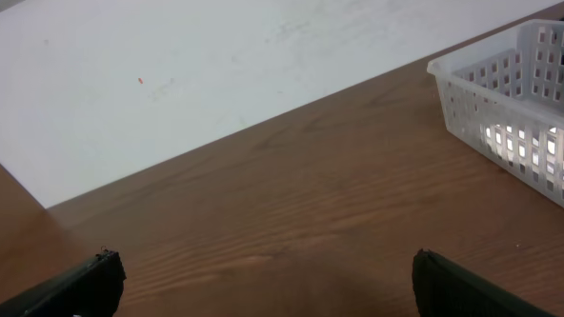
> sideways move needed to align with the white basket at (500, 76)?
27.4 cm right.
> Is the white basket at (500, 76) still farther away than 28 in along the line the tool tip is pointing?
No.
